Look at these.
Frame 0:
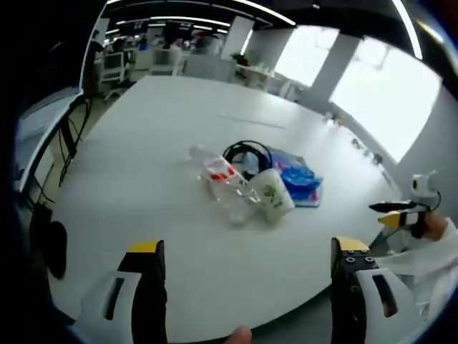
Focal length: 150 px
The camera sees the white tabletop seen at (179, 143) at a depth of 35 centimetres.
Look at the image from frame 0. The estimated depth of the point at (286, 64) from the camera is 329 centimetres.
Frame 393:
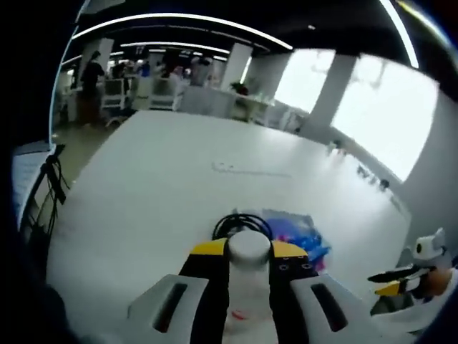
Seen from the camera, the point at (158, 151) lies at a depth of 46 centimetres.
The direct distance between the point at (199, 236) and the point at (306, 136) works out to 325 centimetres.
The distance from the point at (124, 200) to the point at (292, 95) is 416 centimetres.
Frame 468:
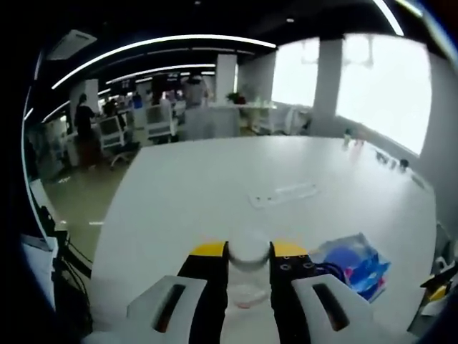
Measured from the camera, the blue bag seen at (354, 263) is 23 centimetres away.
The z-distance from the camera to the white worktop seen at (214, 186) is 48 centimetres.
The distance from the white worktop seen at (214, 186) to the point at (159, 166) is 29 centimetres.
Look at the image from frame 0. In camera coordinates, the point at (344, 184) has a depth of 51 centimetres.
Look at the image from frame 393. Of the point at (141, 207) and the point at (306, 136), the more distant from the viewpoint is the point at (306, 136).
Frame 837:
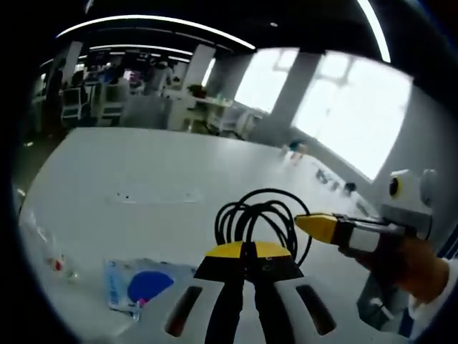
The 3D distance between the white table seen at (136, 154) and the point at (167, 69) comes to 212 centimetres.
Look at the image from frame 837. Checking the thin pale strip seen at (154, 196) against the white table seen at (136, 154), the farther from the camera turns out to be the white table.
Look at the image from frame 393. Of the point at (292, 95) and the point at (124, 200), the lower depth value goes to the point at (124, 200).
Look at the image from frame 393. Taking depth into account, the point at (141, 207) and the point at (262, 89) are 543 centimetres apart.
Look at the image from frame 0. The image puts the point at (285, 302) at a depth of 18 centimetres.
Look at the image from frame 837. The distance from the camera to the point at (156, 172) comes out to 49 centimetres.
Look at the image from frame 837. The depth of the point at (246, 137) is 291 centimetres.
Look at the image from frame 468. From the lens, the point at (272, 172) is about 59 centimetres away.
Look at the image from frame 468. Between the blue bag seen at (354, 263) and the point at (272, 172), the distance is 44 centimetres.
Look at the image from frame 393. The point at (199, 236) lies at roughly 28 centimetres from the camera.
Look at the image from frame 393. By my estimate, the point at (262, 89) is 465 centimetres from the camera.
